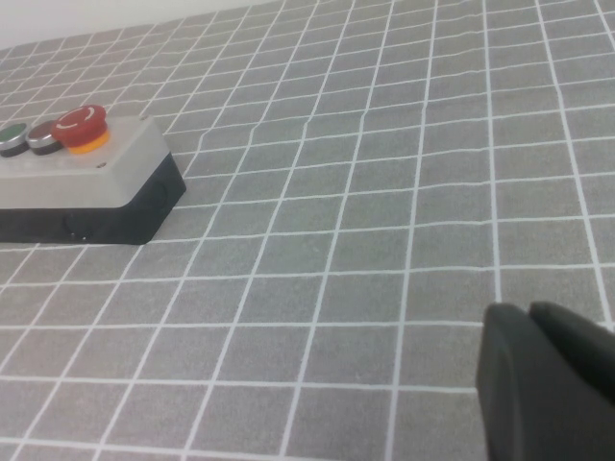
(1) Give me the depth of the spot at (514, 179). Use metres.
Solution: 0.350 metres
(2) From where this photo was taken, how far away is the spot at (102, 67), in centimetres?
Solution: 70.3 centimetres
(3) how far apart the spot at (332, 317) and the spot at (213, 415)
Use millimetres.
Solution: 77 millimetres
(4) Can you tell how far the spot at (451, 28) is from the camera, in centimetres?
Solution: 53.5 centimetres
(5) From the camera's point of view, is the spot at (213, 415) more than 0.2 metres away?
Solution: Yep
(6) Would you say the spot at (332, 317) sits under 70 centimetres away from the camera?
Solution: Yep
